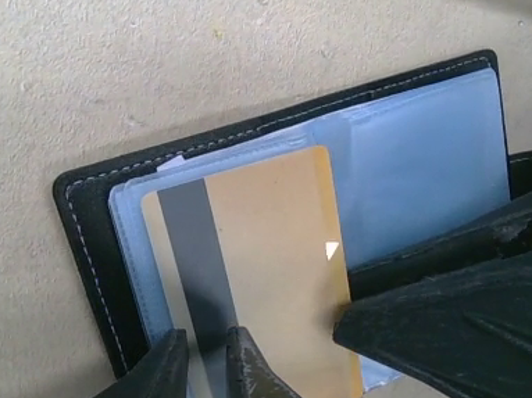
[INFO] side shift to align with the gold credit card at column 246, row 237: Right: 1.1 centimeters
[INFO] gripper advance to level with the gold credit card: 2.2 centimeters
